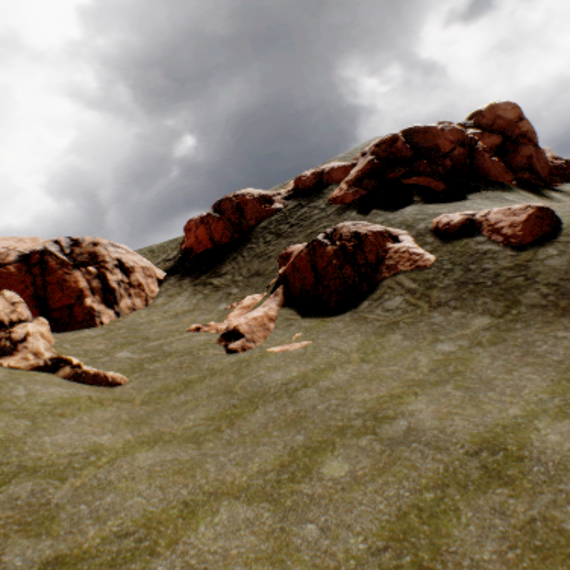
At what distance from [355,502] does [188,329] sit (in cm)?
1455

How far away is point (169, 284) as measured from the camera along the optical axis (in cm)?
3149

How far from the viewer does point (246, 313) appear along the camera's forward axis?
919 inches

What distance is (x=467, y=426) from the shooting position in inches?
444

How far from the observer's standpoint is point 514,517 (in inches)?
343

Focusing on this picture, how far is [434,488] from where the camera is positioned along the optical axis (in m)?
9.73

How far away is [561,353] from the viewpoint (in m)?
13.9

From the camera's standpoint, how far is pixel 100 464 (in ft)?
37.8

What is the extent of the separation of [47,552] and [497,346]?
1242 cm

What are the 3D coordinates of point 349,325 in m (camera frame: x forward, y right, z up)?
(18.98, 2.44, -1.40)

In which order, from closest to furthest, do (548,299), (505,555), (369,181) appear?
(505,555) → (548,299) → (369,181)

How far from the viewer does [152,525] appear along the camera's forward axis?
965 cm

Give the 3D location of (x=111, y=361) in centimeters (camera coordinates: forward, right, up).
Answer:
(1962, -685, -288)

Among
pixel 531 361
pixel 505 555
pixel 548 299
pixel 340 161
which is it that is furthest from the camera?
pixel 340 161

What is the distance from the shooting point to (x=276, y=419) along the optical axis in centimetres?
1336

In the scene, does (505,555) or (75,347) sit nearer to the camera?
(505,555)

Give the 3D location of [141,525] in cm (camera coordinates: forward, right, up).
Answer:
(965, -265, -433)

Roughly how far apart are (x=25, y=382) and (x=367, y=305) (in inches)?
492

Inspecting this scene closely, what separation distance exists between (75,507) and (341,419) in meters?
6.19

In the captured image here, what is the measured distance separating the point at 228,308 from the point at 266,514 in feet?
50.8

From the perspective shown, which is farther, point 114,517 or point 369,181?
point 369,181

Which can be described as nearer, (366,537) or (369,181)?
(366,537)

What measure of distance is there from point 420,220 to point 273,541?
17.8m
